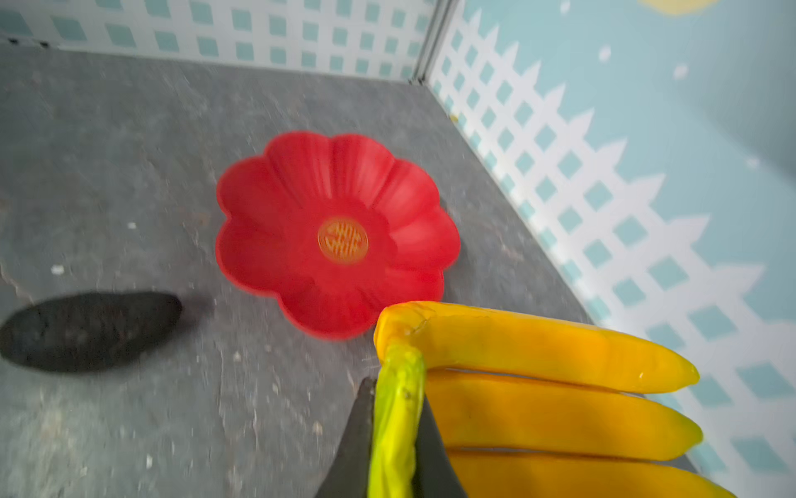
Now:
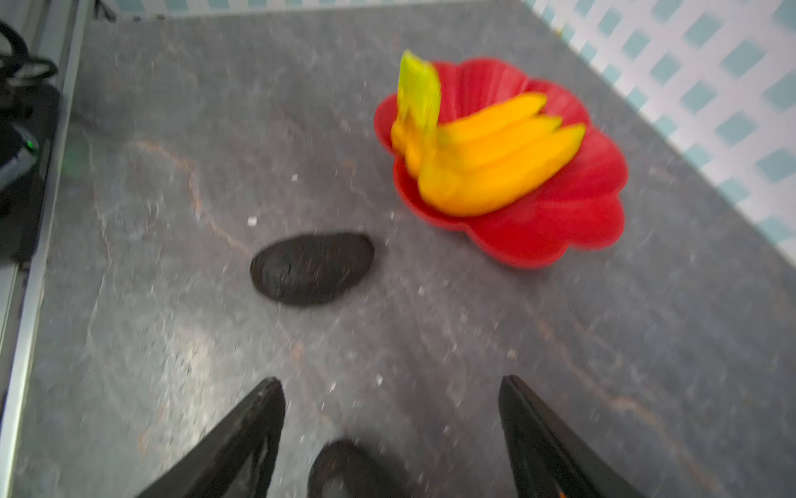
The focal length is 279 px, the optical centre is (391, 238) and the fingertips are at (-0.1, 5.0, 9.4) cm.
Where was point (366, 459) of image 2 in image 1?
out of view
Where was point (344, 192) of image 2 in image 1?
[185, 246]
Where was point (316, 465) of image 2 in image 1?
out of view
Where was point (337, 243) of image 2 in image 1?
[122, 305]
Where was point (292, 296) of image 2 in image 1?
[45, 363]
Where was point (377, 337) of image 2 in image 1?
[164, 410]
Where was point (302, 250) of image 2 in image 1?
[68, 313]
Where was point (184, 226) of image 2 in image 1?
out of view
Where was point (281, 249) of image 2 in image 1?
[43, 310]
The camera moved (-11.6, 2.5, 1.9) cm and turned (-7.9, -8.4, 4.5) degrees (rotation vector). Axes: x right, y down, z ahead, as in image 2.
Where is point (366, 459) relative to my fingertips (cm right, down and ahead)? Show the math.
Same point in image 1: out of view, so can't triangulate
Depth by eye: about 16.4 cm
Right of the camera: about -1.4 cm
Down from the camera: about 12.2 cm
From the fingertips = (right, down, depth) - fingertips = (-1.4, 12.2, 16.4) - (-0.1, 5.0, 9.4) = (-1.3, 7.2, 7.0) cm
If I closed now, would that point be between the fingertips? no
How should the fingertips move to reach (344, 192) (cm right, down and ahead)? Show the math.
Same point in image 1: (185, 246)
Lens distortion: small
With the camera's turn undone = (185, 246) rotated by (7.9, 8.4, -4.5) degrees = (242, 222)
Disparity in x = 242 - 344 = -102 px
Pixels from centre = 242 - 391 = -149 px
Depth = (focal length * move right - pixels from centre * move ahead) / disparity = (279 * (-11.6) - (-149) * 1.9) / (-102) = (-3236.4 - (-283.1)) / (-102) = -2953.3 / (-102) = 29.0 cm
Right of the camera: about -4.8 cm
Down from the camera: about -4.4 cm
From the fingertips = (right, down, depth) - fingertips = (-4.8, -4.4, 29.0) - (-0.1, 5.0, 9.4) = (-4.7, -9.4, 19.6) cm
If I closed now, would that point be between the fingertips? no
